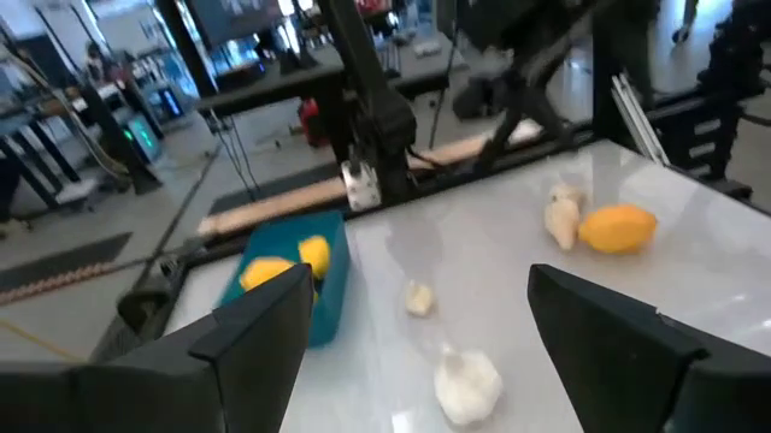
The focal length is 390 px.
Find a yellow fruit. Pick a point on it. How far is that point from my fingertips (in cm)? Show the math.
Where the fingertips would meet: at (425, 288), depth ~ 11.0 cm
Yellow fruit: at (617, 229), depth ~ 40.8 cm
Ahead = object depth - fingertip depth = 40.8 - 11.0 = 29.8 cm
Right of the fingertips ~ 23.0 cm
Down from the fingertips ~ -1.0 cm
Distance = sqrt(ahead**2 + right**2 + down**2) = sqrt(29.8**2 + 23.0**2 + (-1.0)**2) = 37.7 cm
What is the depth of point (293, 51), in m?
1.147
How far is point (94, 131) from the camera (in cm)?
359.9
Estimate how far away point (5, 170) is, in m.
3.355
